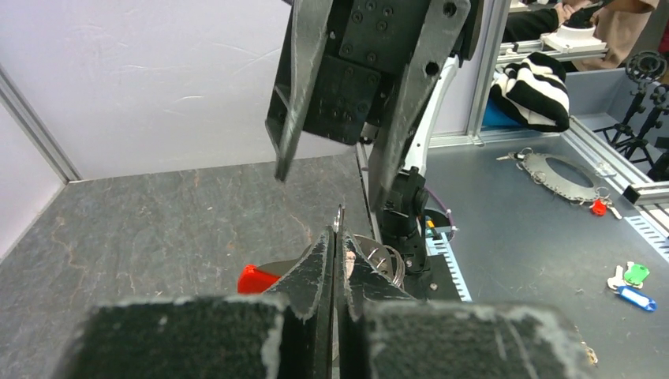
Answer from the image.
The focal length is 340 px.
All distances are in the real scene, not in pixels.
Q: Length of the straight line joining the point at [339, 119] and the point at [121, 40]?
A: 0.673 meters
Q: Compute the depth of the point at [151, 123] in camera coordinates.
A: 0.785 meters
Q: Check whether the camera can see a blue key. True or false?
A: True
